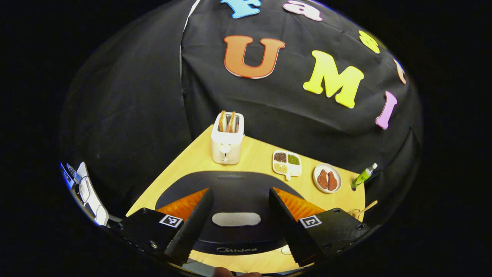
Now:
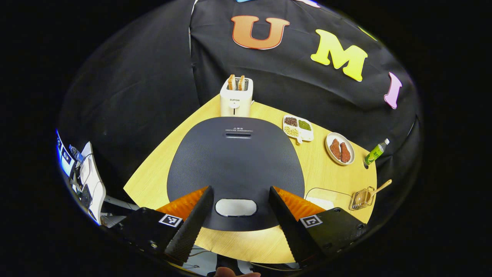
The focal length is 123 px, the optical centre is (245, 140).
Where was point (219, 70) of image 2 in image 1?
[210, 100]
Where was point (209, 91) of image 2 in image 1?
[200, 122]
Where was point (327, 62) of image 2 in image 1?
[320, 90]
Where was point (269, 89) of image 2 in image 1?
[260, 122]
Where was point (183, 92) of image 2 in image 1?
[174, 120]
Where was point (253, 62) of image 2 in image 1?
[244, 92]
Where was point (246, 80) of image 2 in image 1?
[237, 117]
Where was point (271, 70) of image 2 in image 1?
[262, 102]
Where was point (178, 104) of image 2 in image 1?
[169, 132]
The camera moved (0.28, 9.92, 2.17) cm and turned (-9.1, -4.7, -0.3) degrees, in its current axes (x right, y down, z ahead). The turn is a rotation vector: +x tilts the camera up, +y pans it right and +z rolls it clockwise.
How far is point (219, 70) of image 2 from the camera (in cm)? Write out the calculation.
In image 1: (210, 100)
Lens distortion: too large to triangulate
Estimated depth ≈ 63.2 cm
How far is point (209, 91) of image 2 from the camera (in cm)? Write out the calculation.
In image 1: (200, 122)
Lens distortion: too large to triangulate
Estimated depth ≈ 77.3 cm
